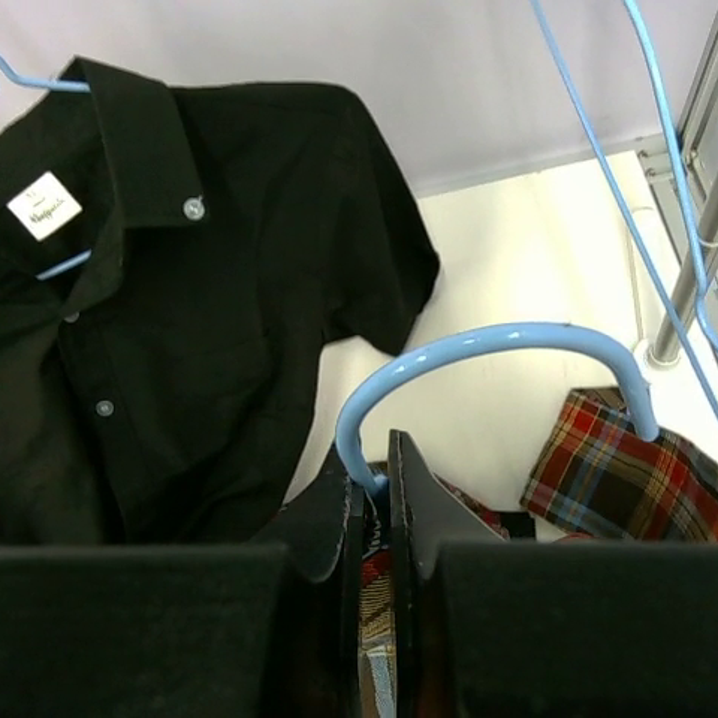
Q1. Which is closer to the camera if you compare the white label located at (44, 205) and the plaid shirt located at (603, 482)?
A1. The white label.

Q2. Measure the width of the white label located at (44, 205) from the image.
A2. 3.1 cm.

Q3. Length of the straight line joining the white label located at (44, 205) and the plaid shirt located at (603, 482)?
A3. 51.0 cm.

